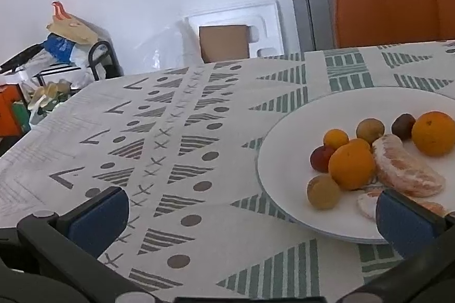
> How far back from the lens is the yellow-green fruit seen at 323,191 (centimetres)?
Around 28.7 centimeters.
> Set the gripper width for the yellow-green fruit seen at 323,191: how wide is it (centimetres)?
Around 2.6 centimeters.
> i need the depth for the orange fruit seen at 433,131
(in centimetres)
Around 30.6 centimeters.
